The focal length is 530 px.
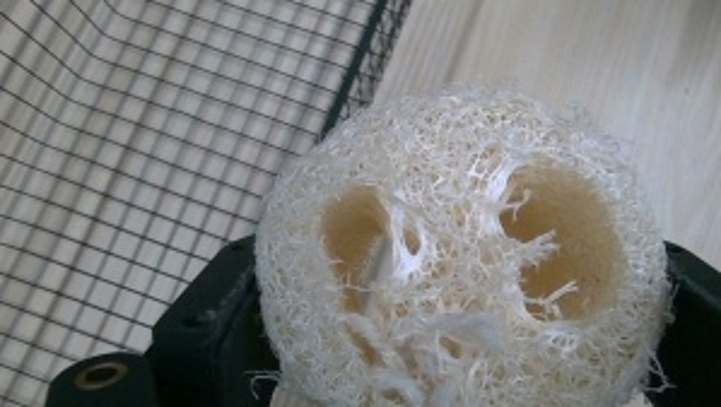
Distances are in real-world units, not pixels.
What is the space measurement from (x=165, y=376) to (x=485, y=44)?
26.0 cm

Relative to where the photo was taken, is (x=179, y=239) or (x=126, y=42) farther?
(x=126, y=42)

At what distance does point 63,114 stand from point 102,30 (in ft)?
0.162

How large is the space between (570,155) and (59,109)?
0.285m

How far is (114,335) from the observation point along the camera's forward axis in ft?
0.843

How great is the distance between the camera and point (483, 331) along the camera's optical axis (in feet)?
0.194

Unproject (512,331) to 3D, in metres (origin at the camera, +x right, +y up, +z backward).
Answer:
(0.018, -0.015, -0.060)

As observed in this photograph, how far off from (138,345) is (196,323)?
0.691 ft

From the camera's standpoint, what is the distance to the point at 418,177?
0.219 ft

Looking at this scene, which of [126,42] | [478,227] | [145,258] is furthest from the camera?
[126,42]

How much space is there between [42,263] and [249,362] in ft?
0.769

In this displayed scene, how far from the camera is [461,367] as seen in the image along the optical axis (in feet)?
0.192

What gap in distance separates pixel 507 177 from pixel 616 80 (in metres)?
0.251

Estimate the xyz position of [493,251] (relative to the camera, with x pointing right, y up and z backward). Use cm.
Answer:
(1.6, -0.6, -6.4)

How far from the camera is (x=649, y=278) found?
6.3 centimetres

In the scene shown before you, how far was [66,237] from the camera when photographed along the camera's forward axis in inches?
10.60

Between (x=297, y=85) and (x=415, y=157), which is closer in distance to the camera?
(x=415, y=157)

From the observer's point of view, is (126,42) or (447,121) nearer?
(447,121)

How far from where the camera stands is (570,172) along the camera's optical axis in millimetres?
66

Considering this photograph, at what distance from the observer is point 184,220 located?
26.8 centimetres

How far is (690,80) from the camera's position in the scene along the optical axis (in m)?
0.275

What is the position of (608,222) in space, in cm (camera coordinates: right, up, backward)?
(3.2, -0.2, -6.4)

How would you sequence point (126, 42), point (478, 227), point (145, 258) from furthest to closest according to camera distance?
point (126, 42) → point (145, 258) → point (478, 227)
